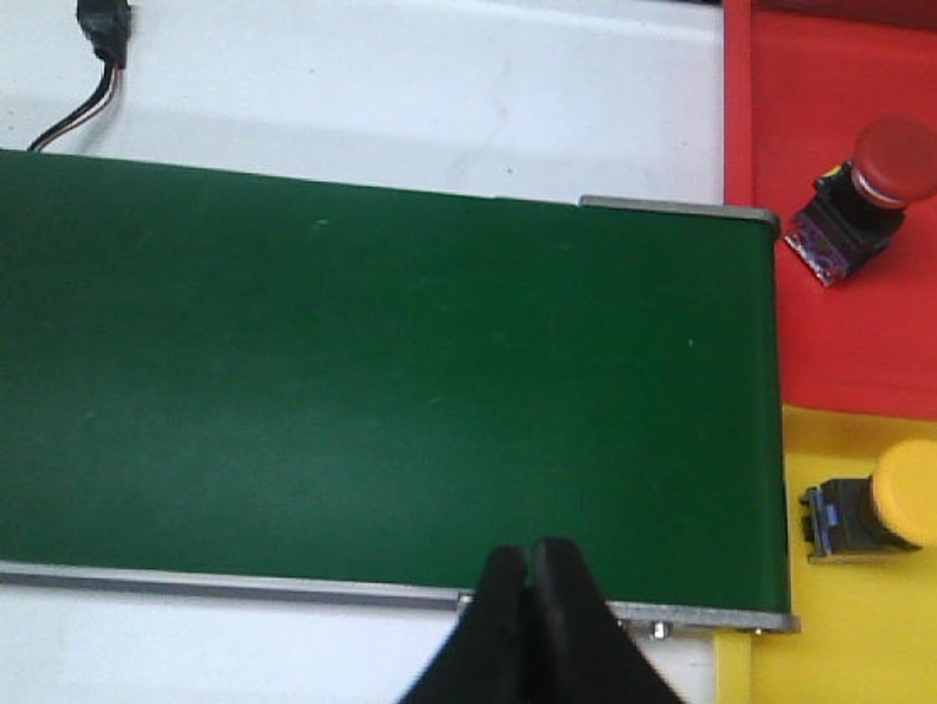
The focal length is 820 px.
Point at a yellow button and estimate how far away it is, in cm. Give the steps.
Pixel: (927, 488)
Edges: (927, 441), (927, 545)
Size in pixels = 545 - 441 = 104 px
Actual size: about 3.5 cm
Depth = focal length * actual size / size in pixels = 820 * 3.5 / 104 = 27.6 cm
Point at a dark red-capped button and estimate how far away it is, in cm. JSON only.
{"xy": [900, 158], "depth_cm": 32.4}
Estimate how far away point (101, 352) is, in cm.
27.9
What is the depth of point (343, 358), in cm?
28.6
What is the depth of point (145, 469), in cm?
26.7
